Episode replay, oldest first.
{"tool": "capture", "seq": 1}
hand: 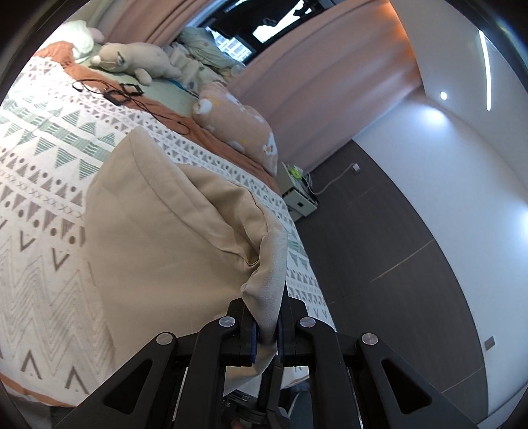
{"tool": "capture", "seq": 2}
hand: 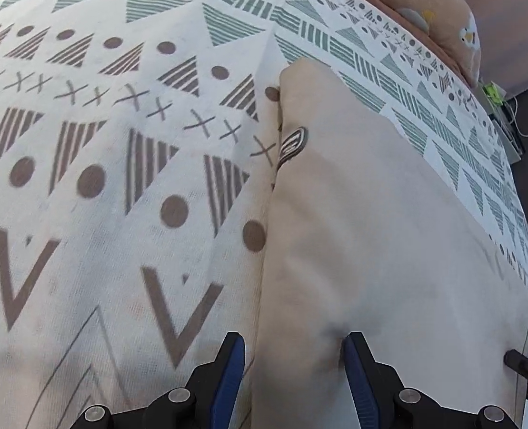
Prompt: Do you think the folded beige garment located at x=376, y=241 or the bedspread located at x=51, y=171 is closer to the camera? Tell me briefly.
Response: The bedspread, by the look of it.

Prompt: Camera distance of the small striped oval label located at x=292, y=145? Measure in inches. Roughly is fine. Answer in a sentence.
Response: I'd say 6 inches.

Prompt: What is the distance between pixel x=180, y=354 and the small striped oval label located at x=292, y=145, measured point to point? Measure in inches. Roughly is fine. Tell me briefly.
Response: 5 inches

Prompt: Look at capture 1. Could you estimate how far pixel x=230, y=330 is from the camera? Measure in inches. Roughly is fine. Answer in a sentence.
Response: The camera is 3 inches from pixel x=230, y=330.

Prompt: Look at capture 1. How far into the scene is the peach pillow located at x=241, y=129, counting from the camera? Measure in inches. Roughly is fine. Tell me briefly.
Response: About 41 inches from the camera.

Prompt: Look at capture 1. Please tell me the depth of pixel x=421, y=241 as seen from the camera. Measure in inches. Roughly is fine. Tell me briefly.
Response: 49 inches from the camera.

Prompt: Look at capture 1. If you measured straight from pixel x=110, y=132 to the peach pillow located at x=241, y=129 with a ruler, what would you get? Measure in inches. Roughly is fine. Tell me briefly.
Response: Estimated: 29 inches.

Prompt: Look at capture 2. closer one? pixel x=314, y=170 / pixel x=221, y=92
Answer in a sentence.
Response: Pixel x=314, y=170 is nearer.

